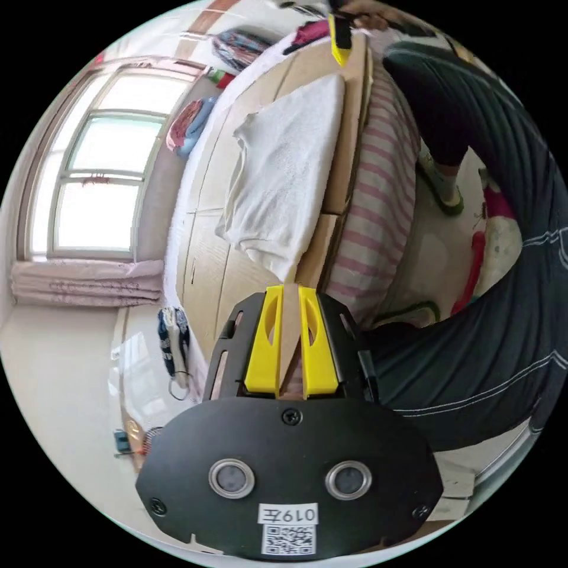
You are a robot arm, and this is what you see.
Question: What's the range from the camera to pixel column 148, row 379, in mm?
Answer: About 982 millimetres from the camera.

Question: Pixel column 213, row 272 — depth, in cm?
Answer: Roughly 54.4 centimetres.

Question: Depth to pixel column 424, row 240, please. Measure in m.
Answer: Around 0.619 metres.

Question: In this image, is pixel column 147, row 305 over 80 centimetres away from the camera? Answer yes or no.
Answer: Yes.

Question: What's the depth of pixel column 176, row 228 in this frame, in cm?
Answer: Estimated at 143.7 centimetres.

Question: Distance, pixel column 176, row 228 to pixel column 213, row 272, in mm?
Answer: I'd say 1375 millimetres.

